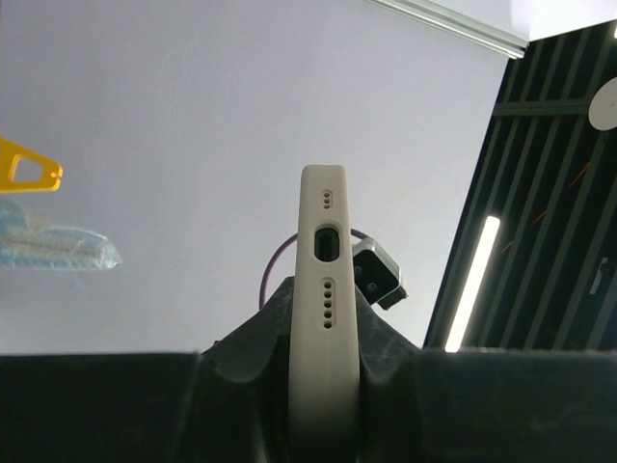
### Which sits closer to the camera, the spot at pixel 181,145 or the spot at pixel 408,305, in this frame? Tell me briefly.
The spot at pixel 181,145 is nearer the lens.

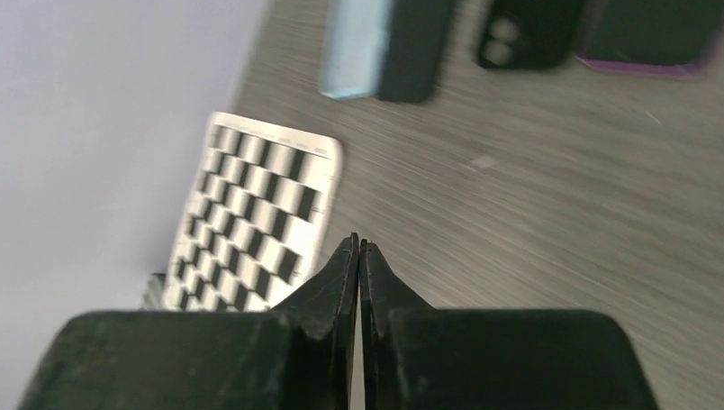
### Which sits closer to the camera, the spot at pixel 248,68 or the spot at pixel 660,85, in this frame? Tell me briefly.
The spot at pixel 660,85 is nearer the lens.

